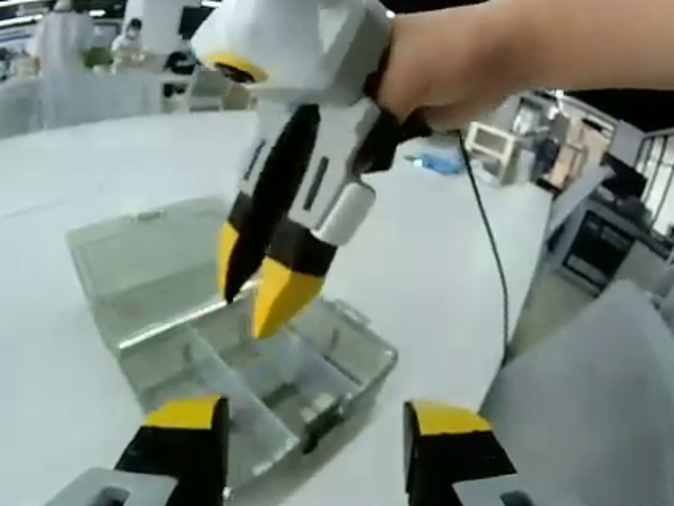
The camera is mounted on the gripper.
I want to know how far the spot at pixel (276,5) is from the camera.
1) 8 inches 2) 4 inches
2) 4 inches
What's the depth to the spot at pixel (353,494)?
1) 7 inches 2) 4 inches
1) 7 inches
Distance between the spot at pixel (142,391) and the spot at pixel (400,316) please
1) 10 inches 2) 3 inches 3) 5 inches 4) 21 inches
1) 10 inches
